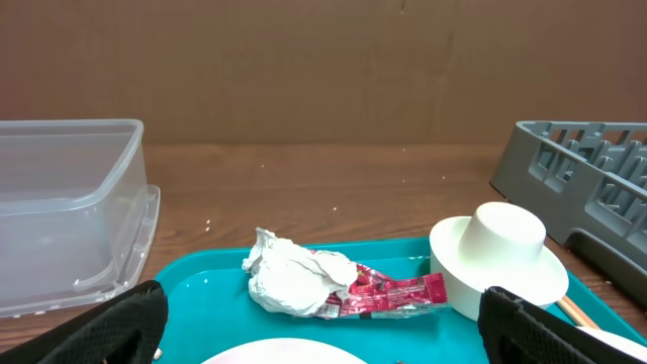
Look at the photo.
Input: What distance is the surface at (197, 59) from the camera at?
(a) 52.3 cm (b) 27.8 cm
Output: (a)
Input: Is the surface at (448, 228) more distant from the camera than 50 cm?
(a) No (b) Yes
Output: (a)
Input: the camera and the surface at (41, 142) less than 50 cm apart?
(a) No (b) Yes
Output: (b)
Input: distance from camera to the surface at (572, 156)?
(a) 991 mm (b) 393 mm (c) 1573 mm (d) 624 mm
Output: (b)
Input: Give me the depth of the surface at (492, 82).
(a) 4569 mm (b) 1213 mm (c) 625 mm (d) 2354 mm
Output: (c)
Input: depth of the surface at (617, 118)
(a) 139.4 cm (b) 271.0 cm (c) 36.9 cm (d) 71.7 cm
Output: (d)
